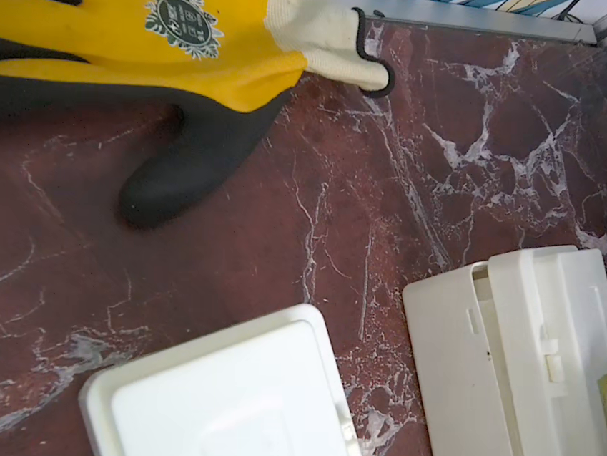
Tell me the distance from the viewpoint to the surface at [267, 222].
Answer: ~0.284 meters
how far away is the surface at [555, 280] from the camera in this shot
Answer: ~0.257 meters
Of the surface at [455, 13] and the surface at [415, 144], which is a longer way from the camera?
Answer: the surface at [455, 13]
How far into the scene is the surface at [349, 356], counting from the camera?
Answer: ~0.289 meters
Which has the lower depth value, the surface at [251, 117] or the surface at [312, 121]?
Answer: the surface at [251, 117]
